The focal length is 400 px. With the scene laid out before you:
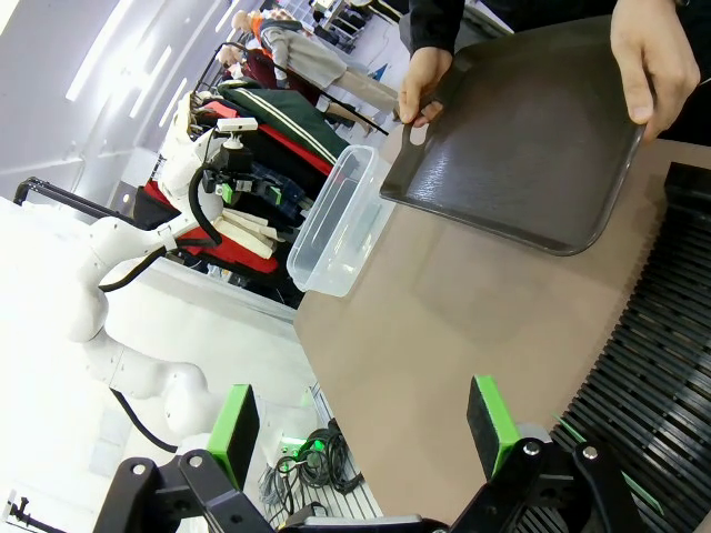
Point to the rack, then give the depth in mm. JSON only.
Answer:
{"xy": [657, 365], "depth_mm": 271}

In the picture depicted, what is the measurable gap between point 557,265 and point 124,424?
7.600 feet

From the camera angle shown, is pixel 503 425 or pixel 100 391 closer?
pixel 503 425

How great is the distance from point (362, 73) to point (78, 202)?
2.346 metres

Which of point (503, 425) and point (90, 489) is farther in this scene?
point (90, 489)

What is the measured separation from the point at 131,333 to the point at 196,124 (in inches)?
42.41

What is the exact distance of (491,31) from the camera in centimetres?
156.4

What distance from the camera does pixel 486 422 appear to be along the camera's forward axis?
0.394ft

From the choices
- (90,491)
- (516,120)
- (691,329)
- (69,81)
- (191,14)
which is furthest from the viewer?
(191,14)

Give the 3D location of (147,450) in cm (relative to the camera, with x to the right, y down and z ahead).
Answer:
(-124.0, 103.7, 199.9)

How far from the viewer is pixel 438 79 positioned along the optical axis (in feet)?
1.911

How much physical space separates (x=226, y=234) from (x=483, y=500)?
6.576 ft

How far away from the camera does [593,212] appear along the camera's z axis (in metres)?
0.299

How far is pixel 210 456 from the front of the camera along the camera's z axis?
10.3 cm

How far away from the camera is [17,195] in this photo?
5.270ft

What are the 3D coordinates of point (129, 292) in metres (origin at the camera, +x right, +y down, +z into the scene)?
(-1.121, 0.085, 1.767)

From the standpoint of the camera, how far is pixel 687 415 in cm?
22.6

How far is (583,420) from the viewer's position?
0.312 meters
